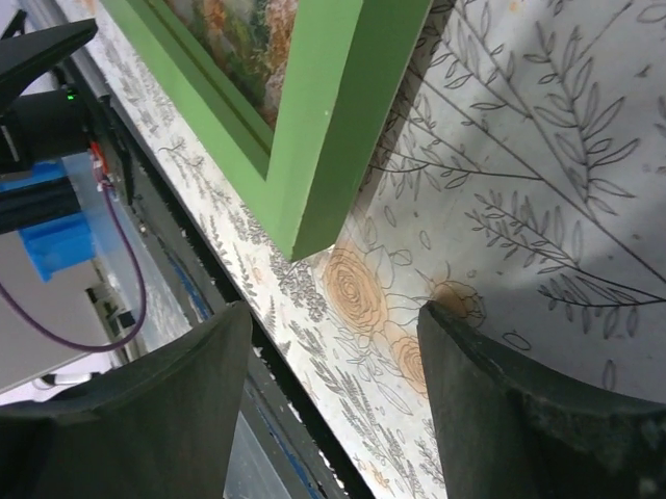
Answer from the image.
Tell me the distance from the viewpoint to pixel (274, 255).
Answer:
about 234 mm
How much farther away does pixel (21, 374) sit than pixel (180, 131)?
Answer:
about 1797 mm
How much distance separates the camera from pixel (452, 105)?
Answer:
about 115 mm
